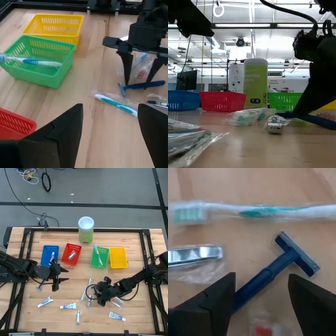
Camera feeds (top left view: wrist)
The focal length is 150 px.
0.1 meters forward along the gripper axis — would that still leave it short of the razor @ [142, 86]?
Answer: Yes
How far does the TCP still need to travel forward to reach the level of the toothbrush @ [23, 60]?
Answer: 0.246 meters
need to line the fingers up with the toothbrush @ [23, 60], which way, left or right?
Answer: Left
